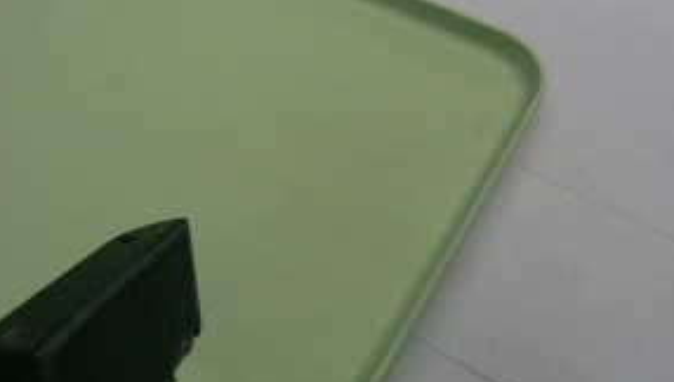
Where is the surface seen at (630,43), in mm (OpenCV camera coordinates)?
(160, -81, 264)

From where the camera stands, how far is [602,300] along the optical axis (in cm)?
18.5

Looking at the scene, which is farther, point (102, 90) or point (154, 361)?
point (102, 90)

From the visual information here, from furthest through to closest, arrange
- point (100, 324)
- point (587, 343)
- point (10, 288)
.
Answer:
point (10, 288) → point (587, 343) → point (100, 324)

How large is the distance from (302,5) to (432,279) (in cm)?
17.2

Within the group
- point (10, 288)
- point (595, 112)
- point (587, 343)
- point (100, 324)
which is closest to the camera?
point (100, 324)

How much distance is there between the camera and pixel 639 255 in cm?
19.5

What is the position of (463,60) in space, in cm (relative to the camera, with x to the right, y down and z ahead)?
(6.4, -6.6, 25.6)

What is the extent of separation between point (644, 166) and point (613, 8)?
0.374 feet

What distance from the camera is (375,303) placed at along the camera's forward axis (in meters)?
0.189

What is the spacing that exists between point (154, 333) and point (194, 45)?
214 millimetres

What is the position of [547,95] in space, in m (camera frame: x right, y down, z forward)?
(0.104, -0.047, 0.243)

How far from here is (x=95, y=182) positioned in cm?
22.3

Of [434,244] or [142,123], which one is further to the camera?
[142,123]

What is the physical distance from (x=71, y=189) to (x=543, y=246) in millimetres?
193

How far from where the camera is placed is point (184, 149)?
0.231 metres

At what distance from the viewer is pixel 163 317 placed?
8.1 centimetres

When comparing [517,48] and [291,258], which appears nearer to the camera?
[291,258]

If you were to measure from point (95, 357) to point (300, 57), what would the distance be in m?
0.213

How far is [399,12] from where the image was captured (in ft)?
0.896

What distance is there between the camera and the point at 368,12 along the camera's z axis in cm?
27.6

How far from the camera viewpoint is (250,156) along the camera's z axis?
0.228 meters

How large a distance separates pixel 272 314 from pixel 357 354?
0.112 ft
